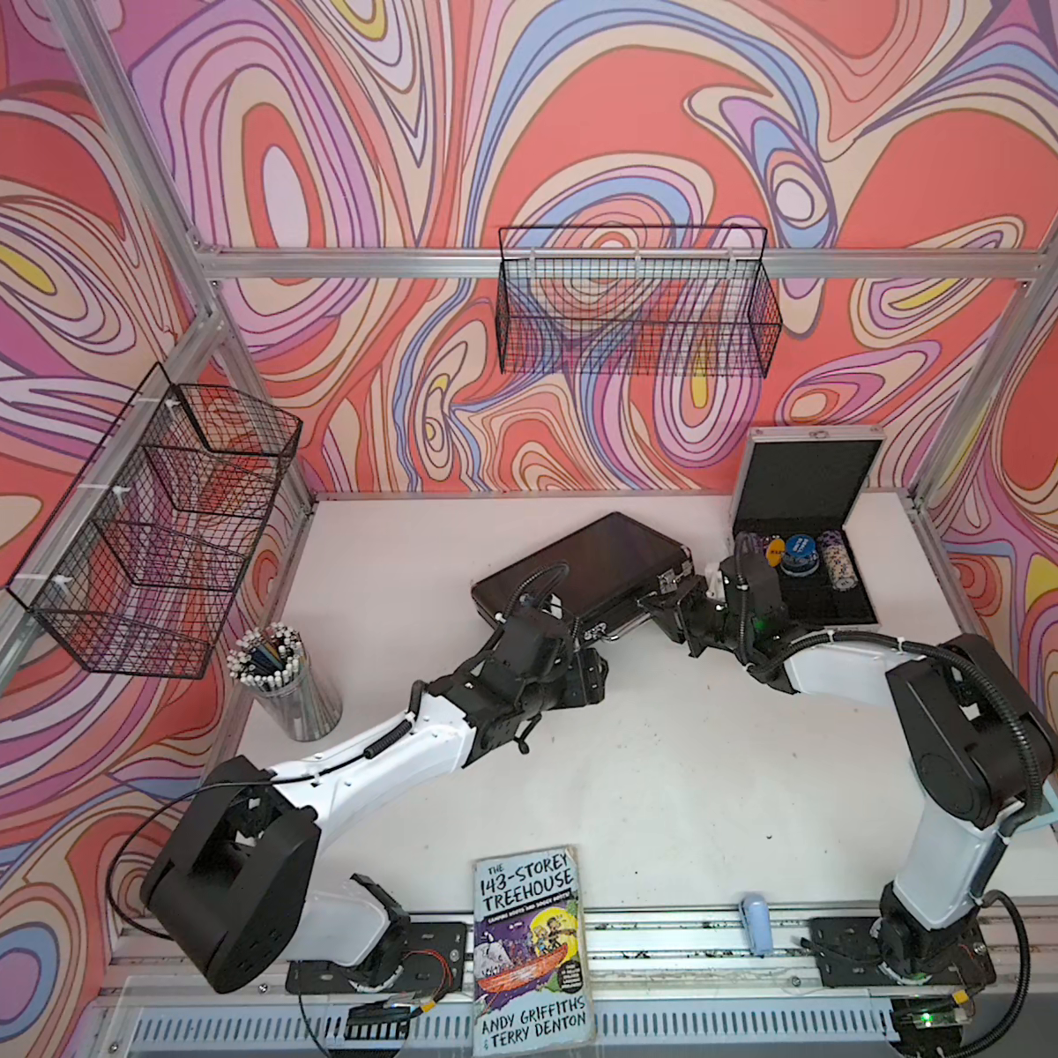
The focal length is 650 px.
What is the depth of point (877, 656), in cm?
59.4
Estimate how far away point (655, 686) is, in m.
0.973
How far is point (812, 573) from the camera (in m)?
1.073
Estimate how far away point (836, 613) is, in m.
1.019
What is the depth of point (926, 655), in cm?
55.3
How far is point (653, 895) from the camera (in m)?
0.792
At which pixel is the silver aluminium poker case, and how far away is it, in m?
(801, 488), 1.054 m
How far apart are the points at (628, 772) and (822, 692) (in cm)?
32.4
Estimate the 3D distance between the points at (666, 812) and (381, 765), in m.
0.476
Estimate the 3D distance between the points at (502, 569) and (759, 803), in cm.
47.3
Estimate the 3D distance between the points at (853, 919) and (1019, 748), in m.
0.430
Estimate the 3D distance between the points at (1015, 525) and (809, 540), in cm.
30.2
